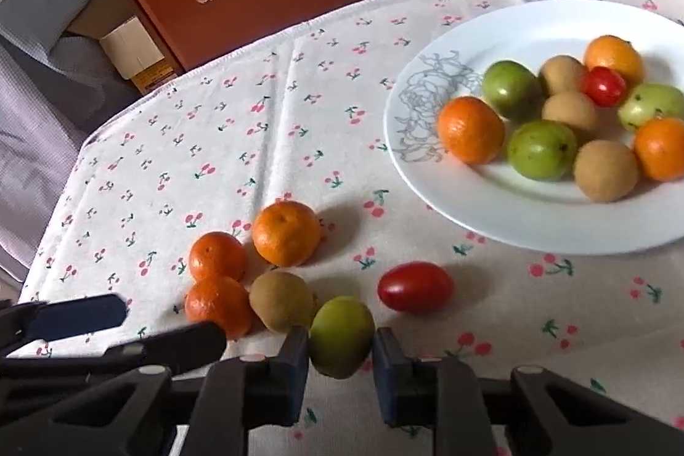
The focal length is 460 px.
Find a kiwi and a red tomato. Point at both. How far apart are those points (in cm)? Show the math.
Kiwi: pixel (281, 300), depth ≈ 19.1 cm
Red tomato: pixel (415, 287), depth ≈ 17.5 cm
Gap across the image ≈ 5.4 cm
Depth gap = 19.1 − 17.5 = 1.6 cm
Distance = √(gap across the image² + depth gap²) = √(5.4² + 1.6²) = 5.6 cm
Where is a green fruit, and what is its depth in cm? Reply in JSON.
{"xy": [342, 337], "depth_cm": 13.8}
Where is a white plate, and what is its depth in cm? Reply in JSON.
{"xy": [547, 24], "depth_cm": 25.6}
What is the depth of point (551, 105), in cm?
19.1
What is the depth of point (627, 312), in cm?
14.6
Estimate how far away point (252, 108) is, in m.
0.34
